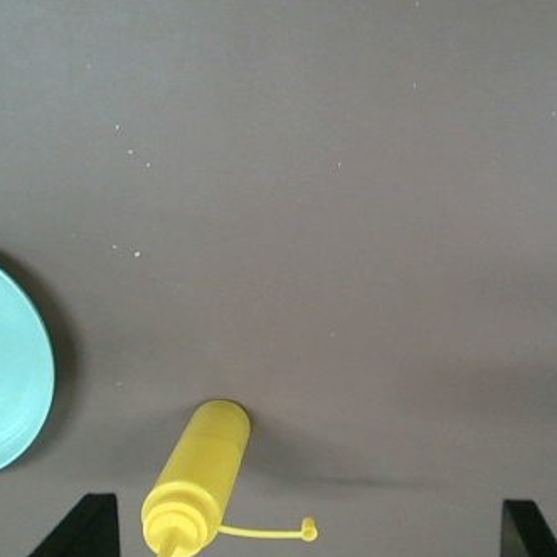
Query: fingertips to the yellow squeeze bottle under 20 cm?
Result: no
